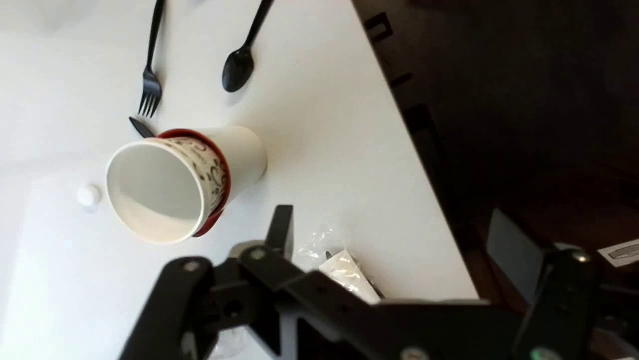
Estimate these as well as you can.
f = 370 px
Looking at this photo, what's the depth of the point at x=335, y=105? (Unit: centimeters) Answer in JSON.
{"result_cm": 39.1}
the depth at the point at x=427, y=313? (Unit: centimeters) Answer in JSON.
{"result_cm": 9.3}
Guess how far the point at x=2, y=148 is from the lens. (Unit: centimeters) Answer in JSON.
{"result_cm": 51.4}
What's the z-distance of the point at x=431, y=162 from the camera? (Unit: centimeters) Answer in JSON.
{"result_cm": 120.7}
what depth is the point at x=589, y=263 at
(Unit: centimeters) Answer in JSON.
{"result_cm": 11.3}
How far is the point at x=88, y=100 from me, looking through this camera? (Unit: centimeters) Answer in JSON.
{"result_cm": 46.0}
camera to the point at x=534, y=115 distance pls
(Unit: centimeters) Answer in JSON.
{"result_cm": 111.5}
